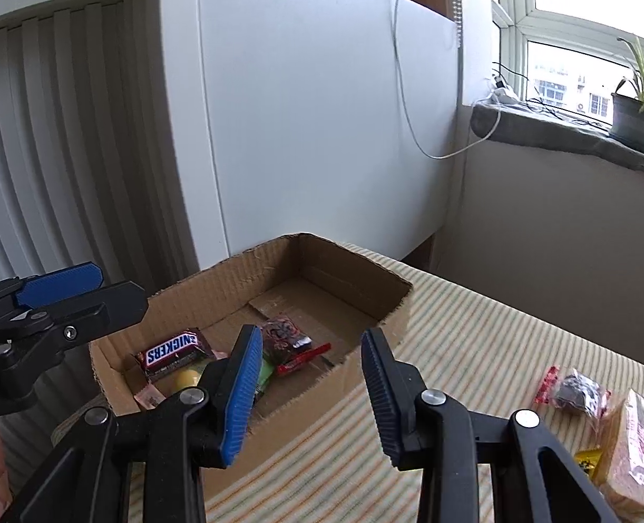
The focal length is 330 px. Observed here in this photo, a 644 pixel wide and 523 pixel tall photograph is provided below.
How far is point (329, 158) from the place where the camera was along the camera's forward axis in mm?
399

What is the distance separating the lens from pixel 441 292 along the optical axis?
36.5cm

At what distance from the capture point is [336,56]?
33.9cm

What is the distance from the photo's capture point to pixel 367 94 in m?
0.405

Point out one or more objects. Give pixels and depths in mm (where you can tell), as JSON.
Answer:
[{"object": "white cabinet", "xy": [307, 131], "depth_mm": 353}, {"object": "white ribbed wall", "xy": [44, 157], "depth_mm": 242}, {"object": "small yellow packet", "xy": [589, 460]}, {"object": "clear-wrapped pastry", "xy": [634, 452]}, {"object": "dark red-wrapped snack", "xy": [283, 334], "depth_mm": 269}, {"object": "dark red-edged packet", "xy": [573, 389]}]

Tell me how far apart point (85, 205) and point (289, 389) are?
30.4 centimetres

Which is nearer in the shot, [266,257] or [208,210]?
[208,210]

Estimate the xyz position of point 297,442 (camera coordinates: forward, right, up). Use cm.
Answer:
(21.8, -1.7, -13.7)

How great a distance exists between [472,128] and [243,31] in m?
0.577

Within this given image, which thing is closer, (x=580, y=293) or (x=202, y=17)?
(x=202, y=17)

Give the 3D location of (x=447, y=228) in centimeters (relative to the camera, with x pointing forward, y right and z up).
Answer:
(79.9, 32.8, 8.5)

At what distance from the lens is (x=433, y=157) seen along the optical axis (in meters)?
0.624

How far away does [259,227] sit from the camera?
352 mm

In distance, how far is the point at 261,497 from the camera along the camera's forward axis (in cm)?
17.7

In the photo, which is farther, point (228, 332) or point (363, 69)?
point (363, 69)

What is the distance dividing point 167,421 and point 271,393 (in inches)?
7.82

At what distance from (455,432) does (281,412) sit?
138 millimetres

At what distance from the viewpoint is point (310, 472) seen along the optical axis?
0.641ft
